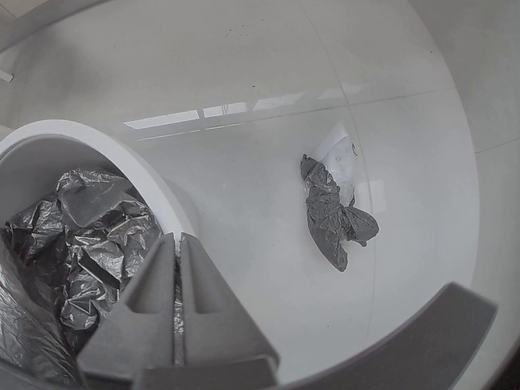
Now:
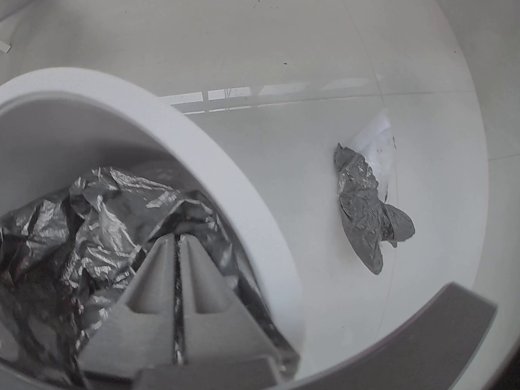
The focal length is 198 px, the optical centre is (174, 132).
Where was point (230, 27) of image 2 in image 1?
[204, 57]
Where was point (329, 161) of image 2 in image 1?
[297, 171]
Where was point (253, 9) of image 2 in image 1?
[225, 38]
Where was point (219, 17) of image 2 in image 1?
[195, 47]
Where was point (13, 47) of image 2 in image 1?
[16, 77]
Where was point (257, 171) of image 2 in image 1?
[230, 182]
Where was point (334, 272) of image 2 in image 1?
[311, 272]
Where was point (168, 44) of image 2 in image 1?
[151, 75]
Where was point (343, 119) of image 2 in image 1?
[310, 131]
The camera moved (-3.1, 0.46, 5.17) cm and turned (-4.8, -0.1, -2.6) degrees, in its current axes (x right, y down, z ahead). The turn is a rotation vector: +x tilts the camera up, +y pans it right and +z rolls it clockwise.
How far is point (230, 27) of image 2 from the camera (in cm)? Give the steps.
In image 1: (204, 57)
Lens distortion: too large to triangulate
Estimated depth ≈ 32.7 cm
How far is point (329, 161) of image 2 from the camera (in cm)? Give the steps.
In image 1: (297, 171)
Lens distortion: too large to triangulate
Estimated depth ≈ 25.6 cm
